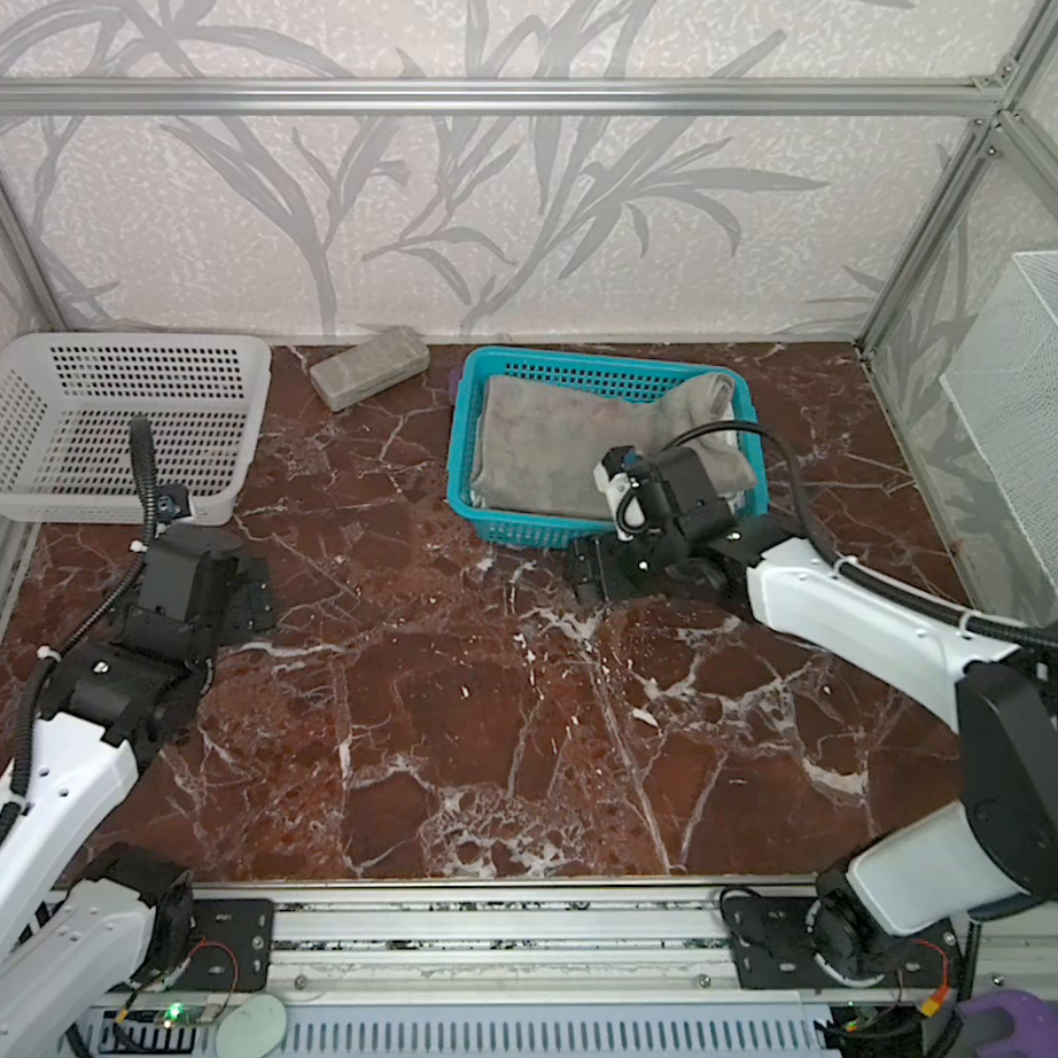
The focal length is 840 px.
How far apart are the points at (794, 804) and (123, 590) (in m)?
0.683
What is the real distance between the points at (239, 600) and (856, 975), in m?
0.585
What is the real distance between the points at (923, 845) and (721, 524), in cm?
26.2
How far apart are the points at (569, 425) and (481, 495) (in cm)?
16.2
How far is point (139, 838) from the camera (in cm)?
82.2
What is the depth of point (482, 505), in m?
0.991
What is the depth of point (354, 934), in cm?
77.5
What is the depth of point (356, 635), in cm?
95.5
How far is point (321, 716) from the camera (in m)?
0.895
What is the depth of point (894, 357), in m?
1.261
